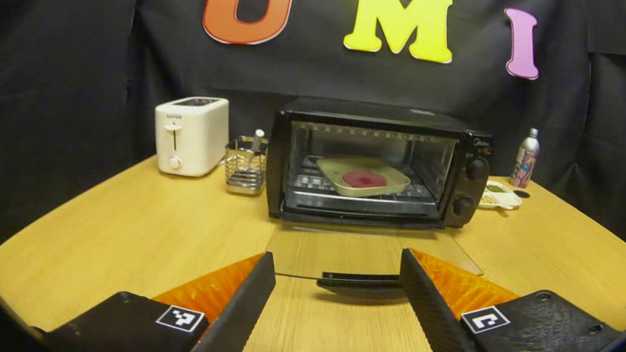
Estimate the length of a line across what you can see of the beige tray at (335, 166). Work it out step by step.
Real size: about 14.8 cm
Opposite edges: (326, 176), (406, 176)
Size in pixels = 406 - 326 = 80 px
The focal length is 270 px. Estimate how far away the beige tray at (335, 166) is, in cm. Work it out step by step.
Depth = focal length * real size / size in pixels = 270 * 14.8 / 80 = 50.0 cm
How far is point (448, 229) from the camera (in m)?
0.415
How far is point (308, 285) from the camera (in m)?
0.268
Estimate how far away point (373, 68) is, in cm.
74.0
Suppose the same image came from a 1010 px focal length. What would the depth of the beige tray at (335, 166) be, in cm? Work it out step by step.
Depth = focal length * real size / size in pixels = 1010 * 14.8 / 80 = 186.8 cm
